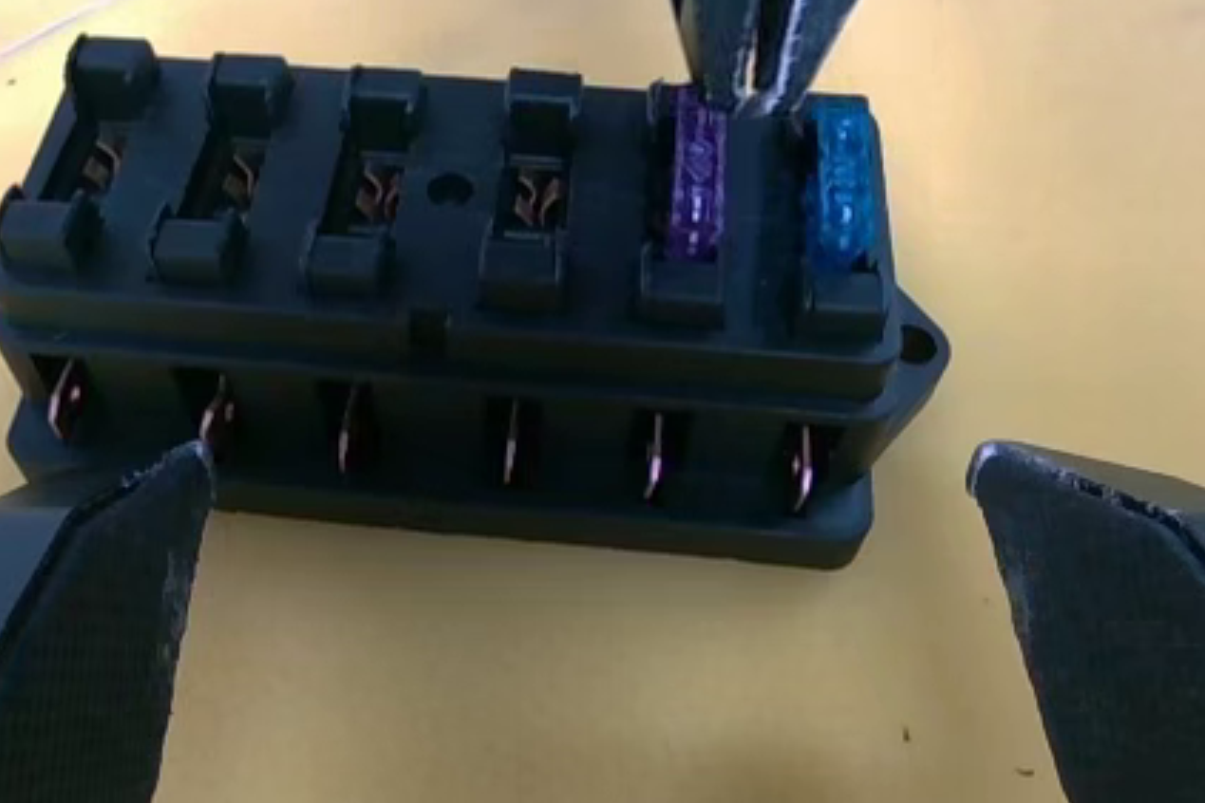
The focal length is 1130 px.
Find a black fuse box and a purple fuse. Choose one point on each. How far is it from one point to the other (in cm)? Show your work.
Black fuse box: pixel (403, 286), depth: about 11.5 cm
Purple fuse: pixel (699, 166), depth: about 11.6 cm
Difference across the image: about 3.3 cm
Depth difference = 11.6 - 11.5 = 0.1 cm
Total distance = sqrt(difference across the image^2 + depth difference^2) = sqrt(3.3^2 + 0.1^2) = 3.3 cm
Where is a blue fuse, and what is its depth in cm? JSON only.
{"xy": [838, 195], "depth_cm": 11.3}
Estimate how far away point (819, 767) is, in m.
0.12
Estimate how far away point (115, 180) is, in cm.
12.4
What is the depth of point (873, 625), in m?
0.12
